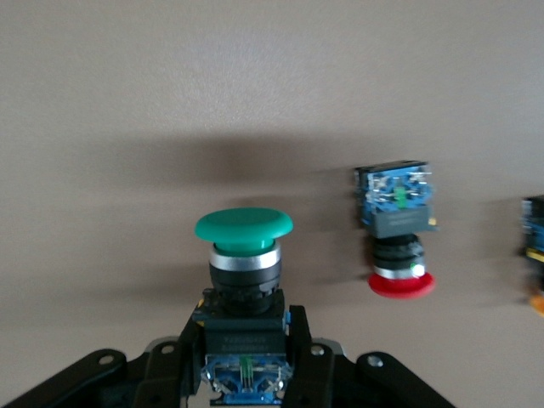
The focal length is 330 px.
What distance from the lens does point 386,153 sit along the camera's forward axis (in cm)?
20.3

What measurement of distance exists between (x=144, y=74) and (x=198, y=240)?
0.10m

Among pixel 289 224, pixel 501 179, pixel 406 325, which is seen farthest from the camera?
pixel 406 325

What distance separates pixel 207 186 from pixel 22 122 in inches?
4.36

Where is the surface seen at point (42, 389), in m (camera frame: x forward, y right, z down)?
(0.096, -0.069, 0.054)

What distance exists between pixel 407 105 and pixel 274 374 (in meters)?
0.17

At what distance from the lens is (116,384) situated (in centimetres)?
10.5

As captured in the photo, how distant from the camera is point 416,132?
0.20 m

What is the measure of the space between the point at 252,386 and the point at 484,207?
0.599 ft

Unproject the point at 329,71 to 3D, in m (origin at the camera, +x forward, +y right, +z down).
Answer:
(0.190, 0.032, -0.077)

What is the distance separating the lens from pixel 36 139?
0.19 m

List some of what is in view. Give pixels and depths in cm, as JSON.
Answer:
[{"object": "red-capped button", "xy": [395, 230], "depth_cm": 18.5}]

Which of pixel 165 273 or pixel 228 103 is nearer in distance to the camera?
pixel 228 103

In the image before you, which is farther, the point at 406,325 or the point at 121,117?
the point at 406,325

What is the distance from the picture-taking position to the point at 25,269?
20.7 centimetres

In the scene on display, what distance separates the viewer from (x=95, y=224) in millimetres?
203

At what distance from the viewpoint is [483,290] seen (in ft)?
0.75

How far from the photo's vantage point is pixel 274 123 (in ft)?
0.64
